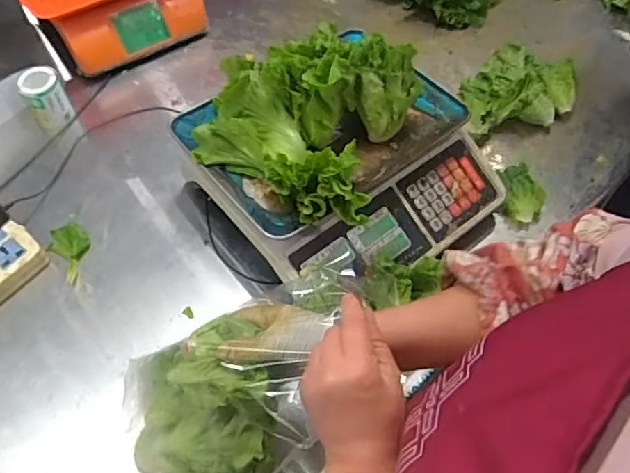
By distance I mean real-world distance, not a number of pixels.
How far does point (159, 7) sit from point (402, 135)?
48.5 cm

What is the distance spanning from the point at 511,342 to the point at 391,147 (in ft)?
1.29

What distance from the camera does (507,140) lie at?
799mm

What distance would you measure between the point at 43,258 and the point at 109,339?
0.14m

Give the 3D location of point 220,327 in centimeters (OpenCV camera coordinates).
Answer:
(-8.5, 8.1, 47.6)

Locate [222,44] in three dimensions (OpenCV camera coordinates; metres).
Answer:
(-0.164, -0.340, 0.942)

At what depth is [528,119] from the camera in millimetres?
811

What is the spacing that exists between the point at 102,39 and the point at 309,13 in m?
0.36

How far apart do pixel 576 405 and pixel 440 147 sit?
490 millimetres

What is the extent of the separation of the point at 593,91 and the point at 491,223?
32.4cm

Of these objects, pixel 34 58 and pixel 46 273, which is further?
pixel 34 58

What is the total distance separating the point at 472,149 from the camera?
715mm

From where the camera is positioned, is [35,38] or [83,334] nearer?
[83,334]

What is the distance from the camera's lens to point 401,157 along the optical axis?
651 millimetres

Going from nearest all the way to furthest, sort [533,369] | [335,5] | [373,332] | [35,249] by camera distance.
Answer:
[533,369]
[373,332]
[35,249]
[335,5]

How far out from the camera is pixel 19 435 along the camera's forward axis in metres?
0.57

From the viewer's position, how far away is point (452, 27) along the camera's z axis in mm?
945

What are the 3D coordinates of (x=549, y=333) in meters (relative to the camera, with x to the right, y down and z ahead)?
(0.131, 0.054, 0.297)

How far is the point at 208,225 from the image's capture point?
2.357 ft

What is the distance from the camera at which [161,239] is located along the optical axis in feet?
2.33

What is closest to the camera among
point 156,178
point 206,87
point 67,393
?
point 67,393

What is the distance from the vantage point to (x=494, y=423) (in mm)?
268

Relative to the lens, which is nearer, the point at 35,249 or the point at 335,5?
the point at 35,249
